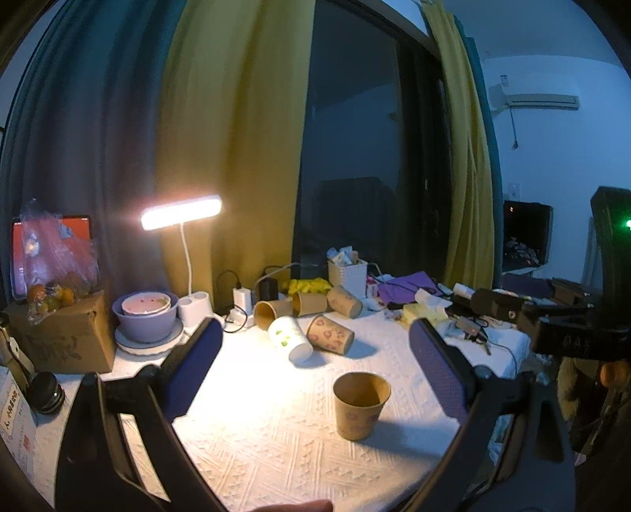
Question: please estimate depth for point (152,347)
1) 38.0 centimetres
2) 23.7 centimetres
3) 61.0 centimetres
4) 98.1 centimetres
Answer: 1)

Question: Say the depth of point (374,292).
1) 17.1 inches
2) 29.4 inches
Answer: 2)

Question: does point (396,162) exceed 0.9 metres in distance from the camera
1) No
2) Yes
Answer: 2)

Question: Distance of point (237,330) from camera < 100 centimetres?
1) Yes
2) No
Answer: 1)

